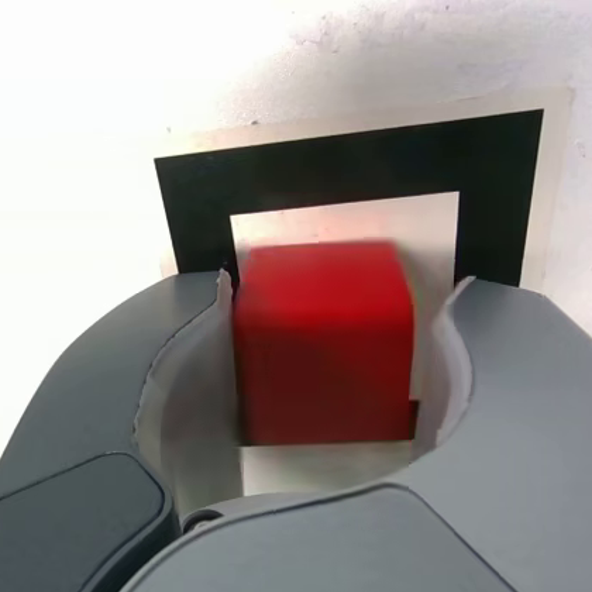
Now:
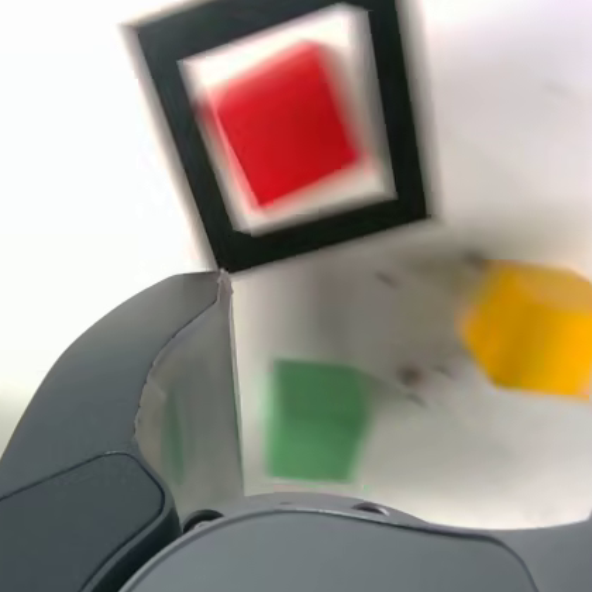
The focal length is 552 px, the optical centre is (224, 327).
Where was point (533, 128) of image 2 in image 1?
out of view
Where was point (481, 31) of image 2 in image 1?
out of view
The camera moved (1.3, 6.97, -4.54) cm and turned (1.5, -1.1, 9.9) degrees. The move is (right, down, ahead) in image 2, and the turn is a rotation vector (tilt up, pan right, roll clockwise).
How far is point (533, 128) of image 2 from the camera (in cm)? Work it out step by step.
Same point in image 1: out of view, so can't triangulate
Depth ≈ 20.7 cm
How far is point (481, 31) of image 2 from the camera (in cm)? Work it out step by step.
Same point in image 1: out of view, so can't triangulate
Depth ≈ 19.1 cm
